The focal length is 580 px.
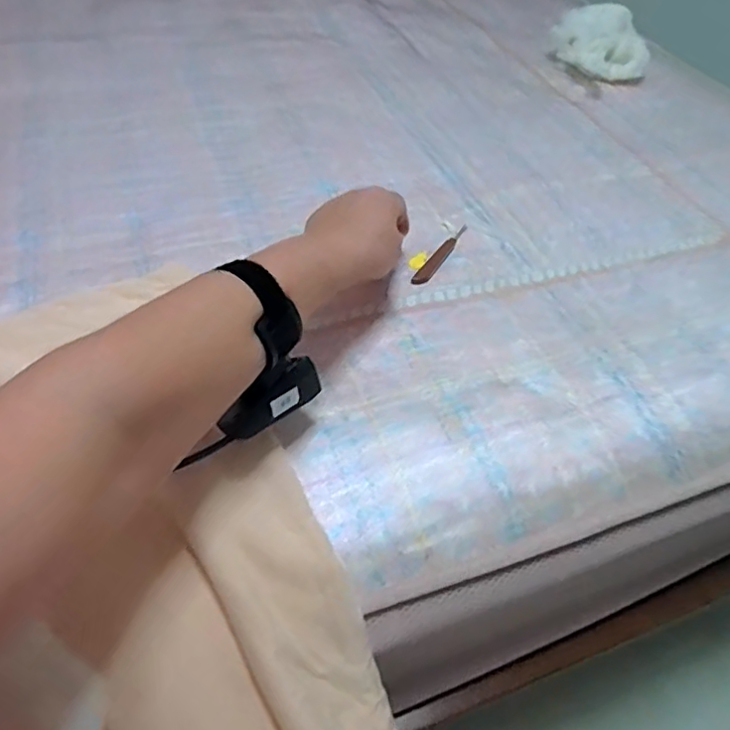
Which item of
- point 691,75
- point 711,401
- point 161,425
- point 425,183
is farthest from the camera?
point 691,75

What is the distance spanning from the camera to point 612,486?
1.415 feet

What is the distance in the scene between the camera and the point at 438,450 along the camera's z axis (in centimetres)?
42.2

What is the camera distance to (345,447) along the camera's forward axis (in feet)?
1.36

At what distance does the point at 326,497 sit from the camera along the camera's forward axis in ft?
1.28

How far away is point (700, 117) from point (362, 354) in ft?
2.21

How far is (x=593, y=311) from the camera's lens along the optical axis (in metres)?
0.53

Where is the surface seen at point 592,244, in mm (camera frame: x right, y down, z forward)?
(236, -125, 599)

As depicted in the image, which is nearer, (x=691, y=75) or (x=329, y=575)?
(x=329, y=575)

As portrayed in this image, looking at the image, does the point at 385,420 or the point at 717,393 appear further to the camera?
the point at 717,393

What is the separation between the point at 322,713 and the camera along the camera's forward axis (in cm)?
33.6

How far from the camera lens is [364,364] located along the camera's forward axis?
468 millimetres

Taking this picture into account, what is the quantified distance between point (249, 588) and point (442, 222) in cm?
41.3

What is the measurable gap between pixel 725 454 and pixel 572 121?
51.7 centimetres

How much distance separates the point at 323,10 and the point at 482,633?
1009 mm

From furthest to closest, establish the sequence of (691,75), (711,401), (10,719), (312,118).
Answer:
(691,75), (312,118), (711,401), (10,719)

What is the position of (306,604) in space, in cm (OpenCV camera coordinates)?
(-3.5, 14.3, 34.4)

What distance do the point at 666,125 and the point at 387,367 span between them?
607 mm

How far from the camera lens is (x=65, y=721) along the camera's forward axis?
306 mm

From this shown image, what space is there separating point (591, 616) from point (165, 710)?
365 millimetres

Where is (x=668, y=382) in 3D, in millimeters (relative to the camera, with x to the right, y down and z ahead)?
(257, 15, 489)

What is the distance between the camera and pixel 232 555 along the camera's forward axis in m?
0.34

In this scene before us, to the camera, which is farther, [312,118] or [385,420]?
[312,118]
